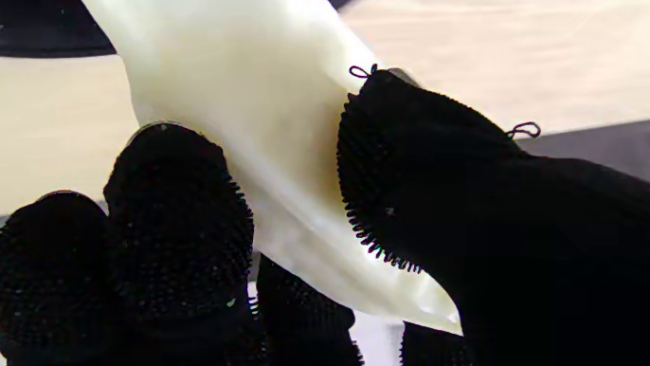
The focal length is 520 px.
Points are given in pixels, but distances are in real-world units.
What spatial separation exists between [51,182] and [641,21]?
1.303ft

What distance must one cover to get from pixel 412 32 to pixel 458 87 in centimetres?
8.0

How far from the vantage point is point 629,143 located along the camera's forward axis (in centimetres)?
45.9

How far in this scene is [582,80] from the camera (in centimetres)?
38.0

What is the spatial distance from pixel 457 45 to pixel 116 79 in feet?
0.615

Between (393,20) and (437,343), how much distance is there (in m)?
0.195

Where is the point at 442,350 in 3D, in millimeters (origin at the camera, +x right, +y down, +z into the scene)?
(29, 42, 124)

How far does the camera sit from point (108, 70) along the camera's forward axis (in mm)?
268

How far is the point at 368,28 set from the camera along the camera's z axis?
0.912 feet

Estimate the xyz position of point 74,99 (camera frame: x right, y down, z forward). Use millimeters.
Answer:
(-130, -43, 285)

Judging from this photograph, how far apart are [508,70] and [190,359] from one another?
0.315 metres

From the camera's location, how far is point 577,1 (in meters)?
0.290

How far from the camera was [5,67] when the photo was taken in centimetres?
25.4

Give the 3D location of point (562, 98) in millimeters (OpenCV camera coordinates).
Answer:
(186, -65, 401)

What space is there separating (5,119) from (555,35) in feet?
1.038

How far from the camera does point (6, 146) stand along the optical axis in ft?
1.034

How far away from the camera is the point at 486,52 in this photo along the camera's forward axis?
32.0 cm

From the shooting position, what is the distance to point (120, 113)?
30.6 cm
